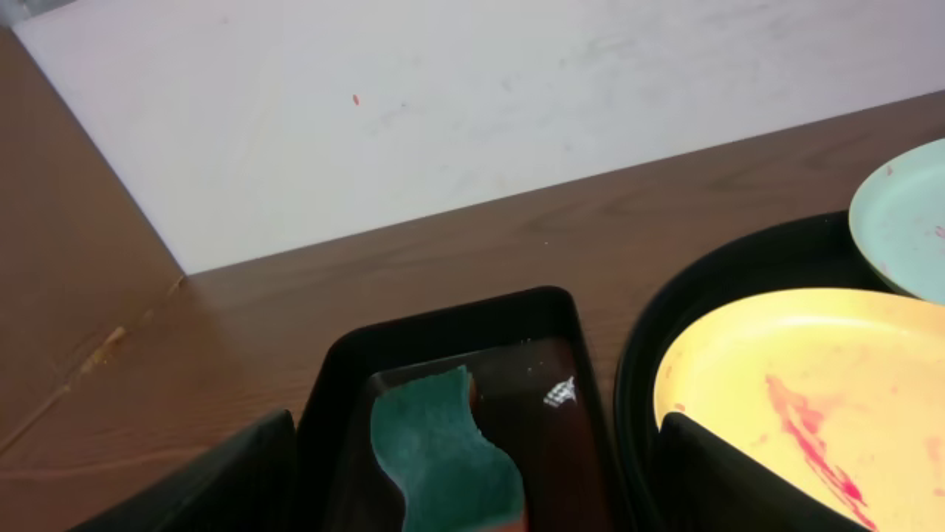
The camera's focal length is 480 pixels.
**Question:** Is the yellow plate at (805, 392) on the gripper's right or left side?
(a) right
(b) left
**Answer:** (a) right

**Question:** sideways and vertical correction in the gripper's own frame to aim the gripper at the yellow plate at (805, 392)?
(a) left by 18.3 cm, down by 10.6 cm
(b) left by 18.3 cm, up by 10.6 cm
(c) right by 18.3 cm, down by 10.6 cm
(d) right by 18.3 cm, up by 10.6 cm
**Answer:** (c) right by 18.3 cm, down by 10.6 cm

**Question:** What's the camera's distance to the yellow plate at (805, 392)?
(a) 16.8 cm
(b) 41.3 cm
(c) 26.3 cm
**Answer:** (c) 26.3 cm

